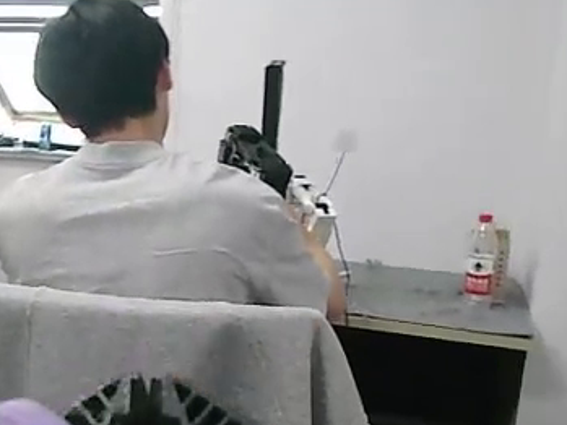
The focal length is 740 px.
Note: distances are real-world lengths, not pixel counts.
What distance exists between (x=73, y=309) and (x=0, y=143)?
86.33 inches

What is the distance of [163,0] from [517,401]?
1478 mm

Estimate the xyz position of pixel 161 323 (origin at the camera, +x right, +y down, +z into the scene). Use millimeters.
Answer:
(-105, 96, 625)

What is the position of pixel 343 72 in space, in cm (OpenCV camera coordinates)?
(16.1, -38.4, 208.1)

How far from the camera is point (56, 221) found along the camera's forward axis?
35.40 inches

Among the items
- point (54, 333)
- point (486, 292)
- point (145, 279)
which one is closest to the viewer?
point (54, 333)

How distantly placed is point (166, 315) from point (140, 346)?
0.035m

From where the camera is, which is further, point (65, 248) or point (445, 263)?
point (445, 263)

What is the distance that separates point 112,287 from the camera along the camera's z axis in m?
0.873

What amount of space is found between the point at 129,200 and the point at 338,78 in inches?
50.53

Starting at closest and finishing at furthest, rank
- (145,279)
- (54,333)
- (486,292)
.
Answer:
1. (54,333)
2. (145,279)
3. (486,292)

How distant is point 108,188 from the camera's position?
924mm

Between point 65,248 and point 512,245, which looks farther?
point 512,245

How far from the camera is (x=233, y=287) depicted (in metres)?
0.909

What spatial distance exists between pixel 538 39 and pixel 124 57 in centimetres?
127.6

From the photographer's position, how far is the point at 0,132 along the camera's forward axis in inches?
103.18

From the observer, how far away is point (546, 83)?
1.926 meters

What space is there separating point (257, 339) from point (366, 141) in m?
1.506

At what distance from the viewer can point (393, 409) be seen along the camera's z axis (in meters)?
1.978

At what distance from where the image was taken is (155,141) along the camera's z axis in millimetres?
1012

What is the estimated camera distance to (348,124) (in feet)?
6.884

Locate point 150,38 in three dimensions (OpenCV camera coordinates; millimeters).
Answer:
(-179, -235, 991)

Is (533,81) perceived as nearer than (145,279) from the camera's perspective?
No
